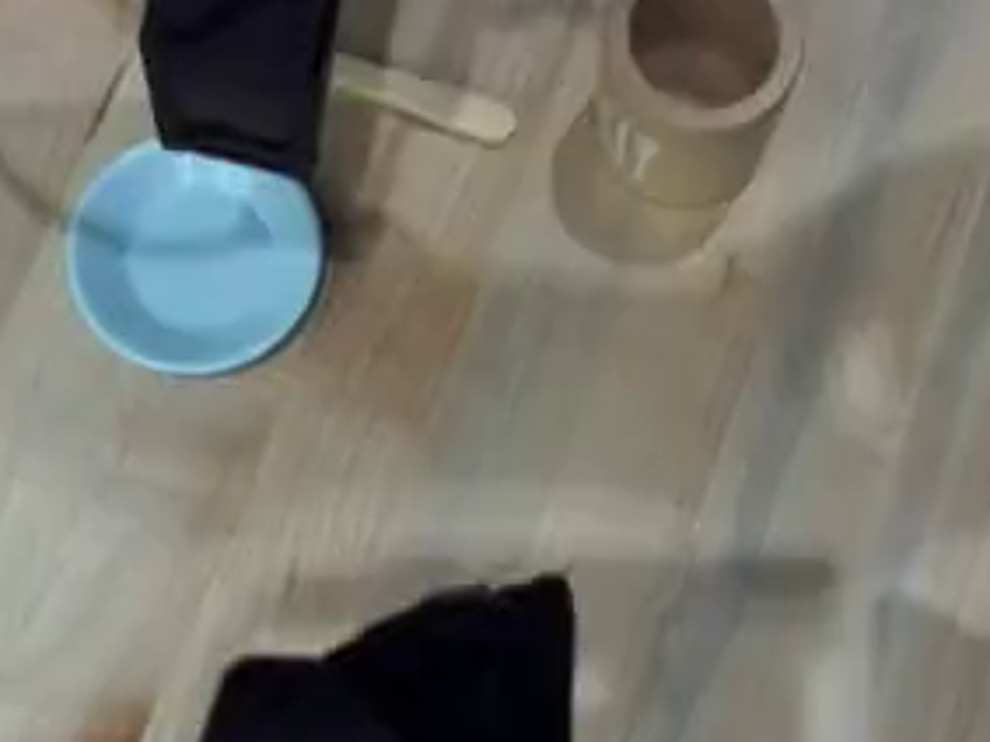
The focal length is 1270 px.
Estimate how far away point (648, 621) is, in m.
0.401
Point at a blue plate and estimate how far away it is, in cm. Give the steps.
Pixel: (194, 232)
Edge pixels: (67, 237), (316, 294)
Size in pixels = √((316 − 67)² + (294 − 237)²) = 255 px
True size ≈ 8.0 cm
Depth = focal length × true size ÷ size in pixels = 1270 × 8.0 ÷ 255 = 39.8 cm
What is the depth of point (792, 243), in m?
0.419
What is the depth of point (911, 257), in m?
0.420
